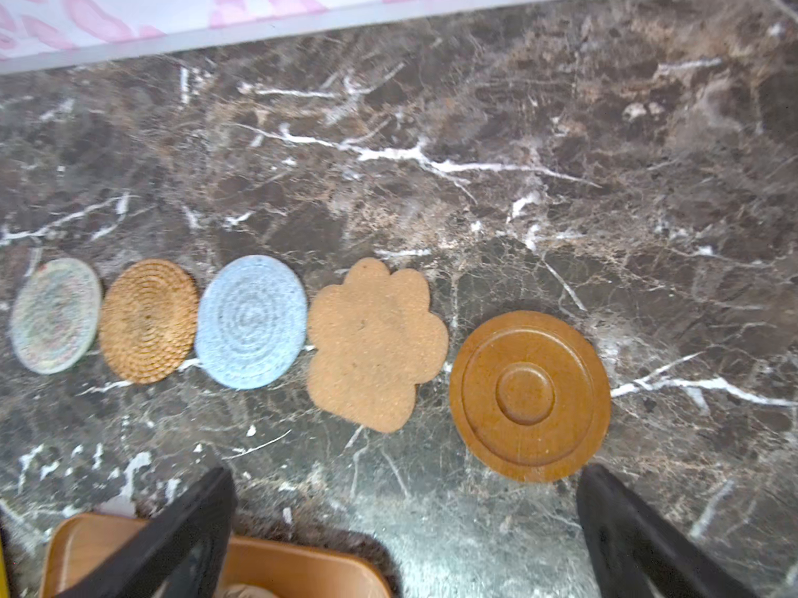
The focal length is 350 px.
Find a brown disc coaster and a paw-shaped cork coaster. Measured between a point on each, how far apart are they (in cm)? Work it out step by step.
Brown disc coaster: at (150, 304), depth: about 32.7 cm
Paw-shaped cork coaster: at (381, 341), depth: about 27.9 cm
Offset across the image: about 21.9 cm
Depth offset = 32.7 - 27.9 = 4.8 cm
Straight-line distance = sqrt(offset across the image^2 + depth offset^2) = sqrt(21.9^2 + 4.8^2) = 22.4 cm
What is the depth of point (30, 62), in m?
0.413
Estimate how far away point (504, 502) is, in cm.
25.2
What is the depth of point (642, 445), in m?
0.240
